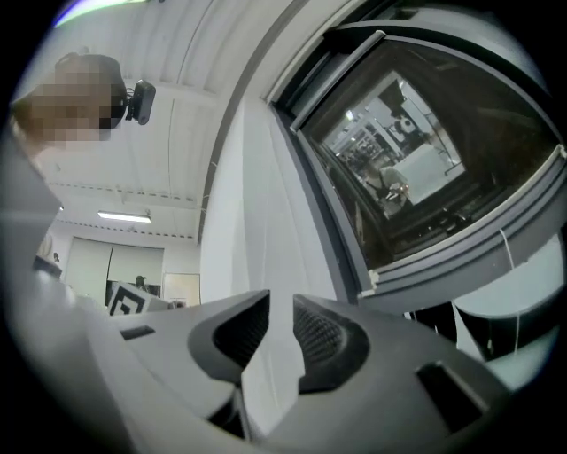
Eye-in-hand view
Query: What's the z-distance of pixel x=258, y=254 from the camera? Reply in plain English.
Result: The camera sees pixel x=258, y=254 at a depth of 26 cm.
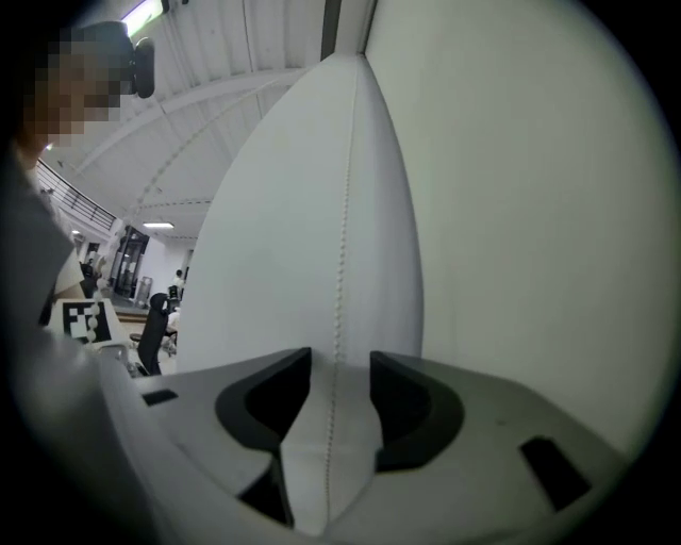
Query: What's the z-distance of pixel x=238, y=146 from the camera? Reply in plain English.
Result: The camera sees pixel x=238, y=146 at a depth of 134 cm.
